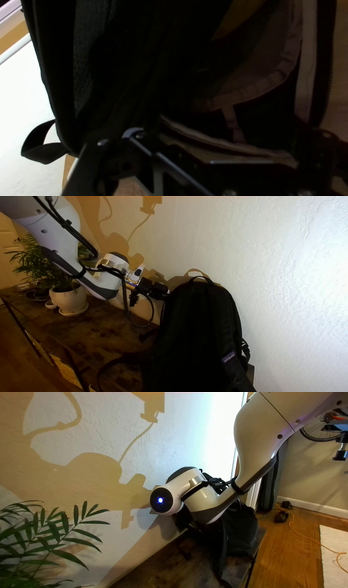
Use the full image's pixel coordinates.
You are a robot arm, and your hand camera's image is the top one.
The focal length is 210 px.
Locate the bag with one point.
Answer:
(59, 74)

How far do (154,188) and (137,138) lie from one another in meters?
0.026

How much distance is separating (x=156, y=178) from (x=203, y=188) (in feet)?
0.111

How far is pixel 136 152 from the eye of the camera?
11.1 centimetres

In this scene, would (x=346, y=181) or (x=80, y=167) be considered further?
(x=346, y=181)

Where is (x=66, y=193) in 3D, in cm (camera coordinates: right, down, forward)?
(-3.9, 3.4, 7.7)

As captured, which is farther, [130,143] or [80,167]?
[130,143]

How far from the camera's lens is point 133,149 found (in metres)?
0.111

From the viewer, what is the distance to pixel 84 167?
9.0 cm

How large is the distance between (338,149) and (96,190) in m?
0.118

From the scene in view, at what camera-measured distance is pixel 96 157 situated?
3.77 inches

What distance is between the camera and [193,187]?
0.076m

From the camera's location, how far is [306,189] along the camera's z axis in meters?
0.069

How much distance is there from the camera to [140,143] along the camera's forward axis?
0.108 metres

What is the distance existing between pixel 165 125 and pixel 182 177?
0.107 metres

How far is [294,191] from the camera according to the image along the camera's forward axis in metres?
0.070

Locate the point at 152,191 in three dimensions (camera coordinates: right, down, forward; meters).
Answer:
(-0.010, 0.046, 0.105)
